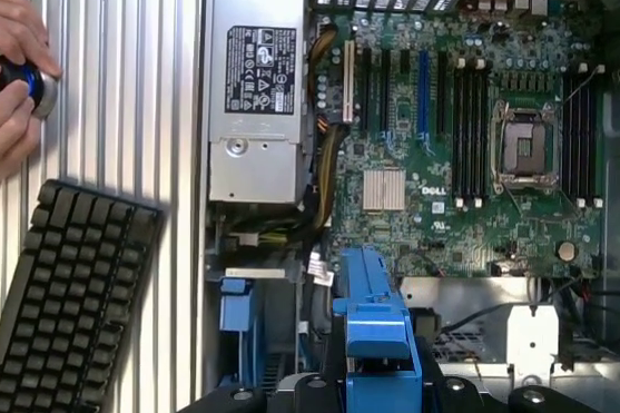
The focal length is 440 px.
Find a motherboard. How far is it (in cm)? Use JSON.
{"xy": [475, 129], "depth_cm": 48.0}
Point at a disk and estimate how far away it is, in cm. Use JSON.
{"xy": [375, 324], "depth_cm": 11.2}
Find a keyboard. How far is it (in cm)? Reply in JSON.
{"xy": [65, 308], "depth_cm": 44.4}
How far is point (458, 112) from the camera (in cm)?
47.9
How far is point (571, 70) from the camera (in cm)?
48.8
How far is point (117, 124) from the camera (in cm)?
48.4
